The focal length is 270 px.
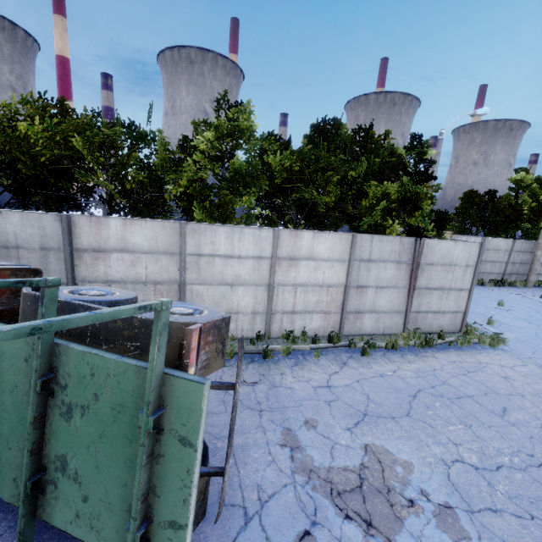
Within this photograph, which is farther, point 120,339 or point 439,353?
point 439,353

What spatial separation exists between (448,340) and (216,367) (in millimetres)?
9983

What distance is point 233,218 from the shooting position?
832 cm

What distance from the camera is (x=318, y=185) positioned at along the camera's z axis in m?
12.5

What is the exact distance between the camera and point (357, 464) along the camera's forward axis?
4773mm

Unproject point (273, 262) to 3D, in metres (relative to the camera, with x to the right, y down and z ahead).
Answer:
(0.09, -0.28, 8.59)

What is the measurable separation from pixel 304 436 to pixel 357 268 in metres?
6.02

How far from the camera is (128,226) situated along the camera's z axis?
296 inches

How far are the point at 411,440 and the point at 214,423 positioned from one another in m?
3.93

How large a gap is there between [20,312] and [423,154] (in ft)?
44.1

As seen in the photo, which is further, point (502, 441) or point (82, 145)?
point (82, 145)

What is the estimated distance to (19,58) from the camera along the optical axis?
224 ft

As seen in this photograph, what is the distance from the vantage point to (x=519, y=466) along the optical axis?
502 cm

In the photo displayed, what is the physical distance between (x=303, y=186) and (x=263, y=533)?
37.3 feet

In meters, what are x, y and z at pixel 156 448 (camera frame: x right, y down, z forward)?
(-1.11, 1.71, 2.62)

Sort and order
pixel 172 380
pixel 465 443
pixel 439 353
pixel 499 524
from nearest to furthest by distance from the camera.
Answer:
1. pixel 172 380
2. pixel 499 524
3. pixel 465 443
4. pixel 439 353

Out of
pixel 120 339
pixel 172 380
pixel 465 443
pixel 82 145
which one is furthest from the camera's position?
pixel 82 145

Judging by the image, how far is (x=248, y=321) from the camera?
8.94 meters

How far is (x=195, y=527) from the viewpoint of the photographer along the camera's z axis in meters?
3.51

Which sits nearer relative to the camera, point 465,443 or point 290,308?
point 465,443

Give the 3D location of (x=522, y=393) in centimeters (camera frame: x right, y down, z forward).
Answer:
(681, 331, 732)

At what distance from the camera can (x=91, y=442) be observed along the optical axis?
283 cm

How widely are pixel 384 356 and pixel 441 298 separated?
13.0ft
